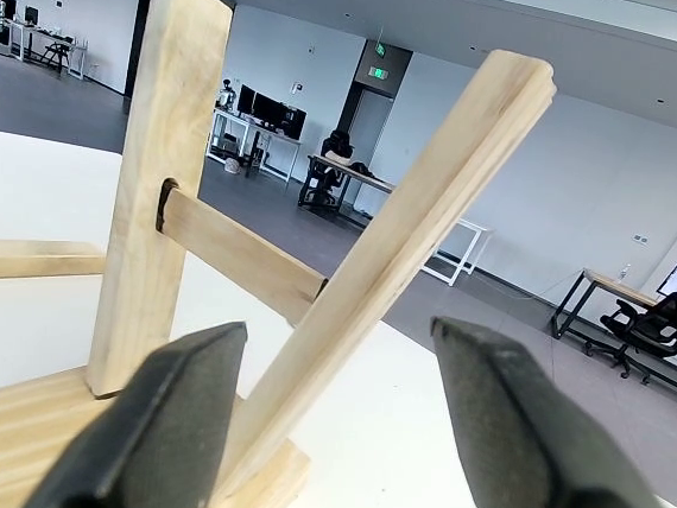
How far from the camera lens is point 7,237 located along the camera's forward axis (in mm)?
350

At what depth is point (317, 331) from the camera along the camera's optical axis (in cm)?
13.3

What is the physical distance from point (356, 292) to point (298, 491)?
6.03 inches

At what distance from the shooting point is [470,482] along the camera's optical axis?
0.07 metres

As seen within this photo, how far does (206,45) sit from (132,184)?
76mm

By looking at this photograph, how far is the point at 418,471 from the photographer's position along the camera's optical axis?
0.25 metres

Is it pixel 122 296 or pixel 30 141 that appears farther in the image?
pixel 30 141

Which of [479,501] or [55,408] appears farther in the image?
[55,408]

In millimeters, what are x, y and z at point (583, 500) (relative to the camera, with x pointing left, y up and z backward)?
(-34, -34, -46)

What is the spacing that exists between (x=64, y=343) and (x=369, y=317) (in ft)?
0.81

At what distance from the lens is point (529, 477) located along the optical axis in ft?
0.18

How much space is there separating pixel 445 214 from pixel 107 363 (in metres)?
0.20

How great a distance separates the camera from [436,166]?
11.7cm

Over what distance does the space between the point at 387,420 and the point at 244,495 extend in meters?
0.14

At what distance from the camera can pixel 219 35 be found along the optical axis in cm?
18.8

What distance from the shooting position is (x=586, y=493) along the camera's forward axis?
0.151 ft

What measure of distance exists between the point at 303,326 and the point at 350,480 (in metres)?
0.15

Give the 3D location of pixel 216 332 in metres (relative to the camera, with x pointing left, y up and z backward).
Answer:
(0.029, -0.019, -0.086)

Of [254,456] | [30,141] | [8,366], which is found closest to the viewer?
[254,456]

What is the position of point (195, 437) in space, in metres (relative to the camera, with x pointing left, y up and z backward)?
(0.028, -0.036, -0.069)

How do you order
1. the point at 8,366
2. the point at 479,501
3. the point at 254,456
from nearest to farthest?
the point at 479,501
the point at 254,456
the point at 8,366

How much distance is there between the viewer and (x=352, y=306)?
0.13 metres

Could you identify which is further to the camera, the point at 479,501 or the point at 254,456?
the point at 254,456
